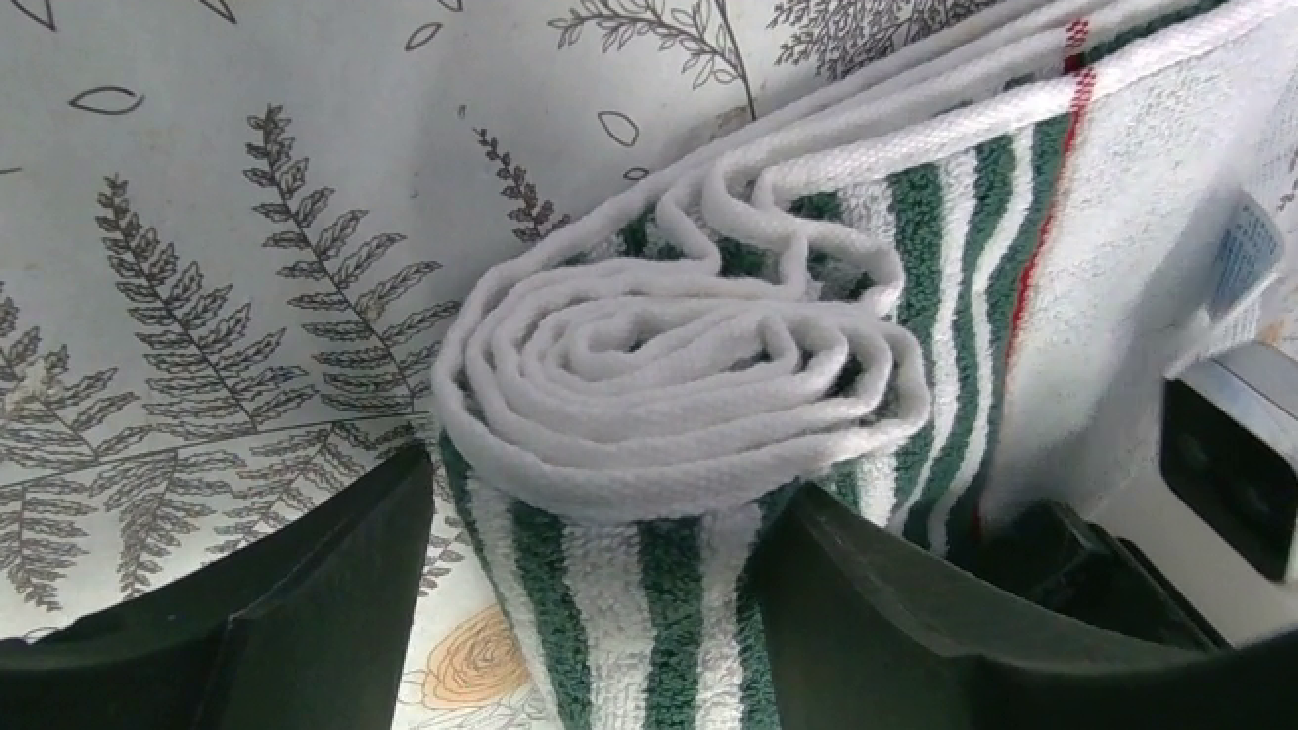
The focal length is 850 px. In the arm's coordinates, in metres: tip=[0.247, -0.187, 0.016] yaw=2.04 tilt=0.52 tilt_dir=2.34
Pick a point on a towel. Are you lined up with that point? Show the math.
Towel: at (897, 279)
Spot straight below the gripper: (586, 470)
Error right in the picture ≈ 0.046 m
Error up in the picture ≈ 0.036 m
Picture right, in the arm's axes = (cos(yaw), sin(yaw)) = (cos(2.04), sin(2.04)) = (-0.452, 0.892)
Picture up, in the arm's axes = (-sin(yaw), cos(yaw)) = (-0.892, -0.452)
Move = error right × picture right + error up × picture up = 0.046 × (-0.452, 0.892) + 0.036 × (-0.892, -0.452) = (-0.053, 0.025) m
New position = tip + move = (0.247, -0.187) + (-0.053, 0.025) = (0.194, -0.162) m
Distance to move = √((-0.053)² + 0.025²) = 0.059 m
Lined up (within 0.02 m)? 0.059 ≥ 0.02, so no
